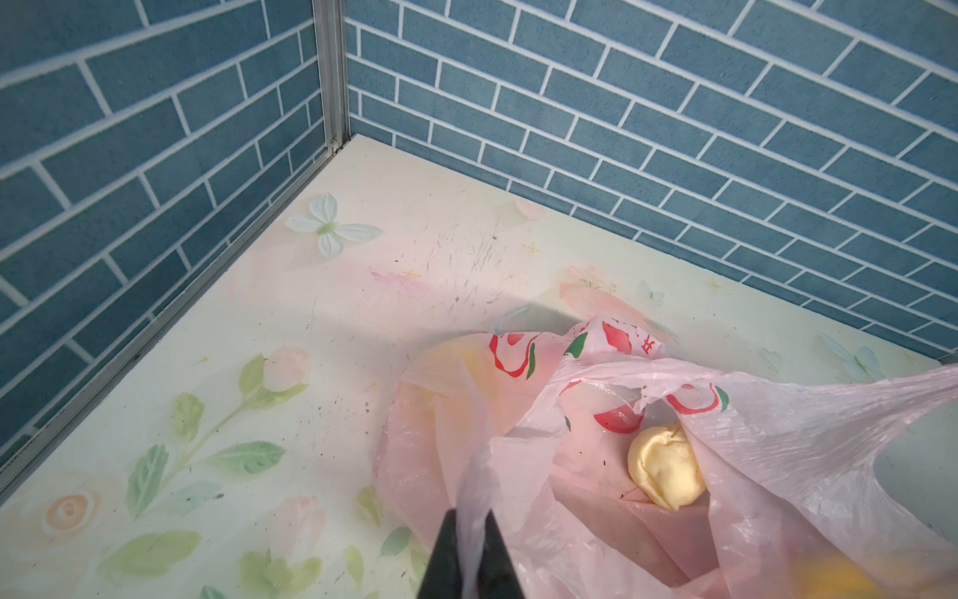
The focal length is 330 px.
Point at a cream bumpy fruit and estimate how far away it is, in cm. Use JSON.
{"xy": [663, 466], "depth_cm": 29.9}
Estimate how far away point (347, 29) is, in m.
0.497
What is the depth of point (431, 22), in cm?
46.7
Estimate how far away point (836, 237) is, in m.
0.539
